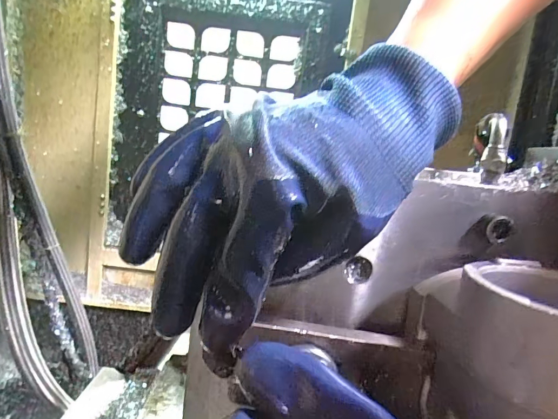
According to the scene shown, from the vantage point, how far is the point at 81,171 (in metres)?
1.116

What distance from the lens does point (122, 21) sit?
1.045 meters

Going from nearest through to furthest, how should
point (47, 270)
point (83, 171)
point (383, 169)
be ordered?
1. point (383, 169)
2. point (47, 270)
3. point (83, 171)

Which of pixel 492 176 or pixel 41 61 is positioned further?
pixel 41 61

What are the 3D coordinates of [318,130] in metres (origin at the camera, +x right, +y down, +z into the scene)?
(0.015, -0.031, 0.151)

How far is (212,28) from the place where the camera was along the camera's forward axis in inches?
40.74

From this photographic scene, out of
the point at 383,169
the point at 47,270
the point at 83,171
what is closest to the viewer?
the point at 383,169

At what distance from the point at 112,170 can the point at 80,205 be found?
0.151m

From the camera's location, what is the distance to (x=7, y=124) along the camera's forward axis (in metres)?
0.627

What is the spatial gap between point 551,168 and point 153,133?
3.227 ft

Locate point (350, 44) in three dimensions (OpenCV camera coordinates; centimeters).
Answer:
(20.4, -47.1, 108.8)

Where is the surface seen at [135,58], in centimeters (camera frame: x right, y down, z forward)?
(-40.4, -42.4, 106.1)

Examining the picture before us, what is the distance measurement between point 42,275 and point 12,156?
0.690ft

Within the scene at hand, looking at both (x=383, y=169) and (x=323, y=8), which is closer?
(x=383, y=169)

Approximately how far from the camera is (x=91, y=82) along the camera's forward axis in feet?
3.430

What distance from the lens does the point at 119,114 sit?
3.530ft

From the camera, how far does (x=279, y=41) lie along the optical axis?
1054 millimetres

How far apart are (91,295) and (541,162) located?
116.6 cm

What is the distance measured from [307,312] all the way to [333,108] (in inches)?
4.47

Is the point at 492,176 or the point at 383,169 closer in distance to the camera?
the point at 383,169

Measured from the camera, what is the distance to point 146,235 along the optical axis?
0.600ft

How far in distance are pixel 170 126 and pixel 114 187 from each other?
0.256 meters

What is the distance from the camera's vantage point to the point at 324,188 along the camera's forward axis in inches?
5.72
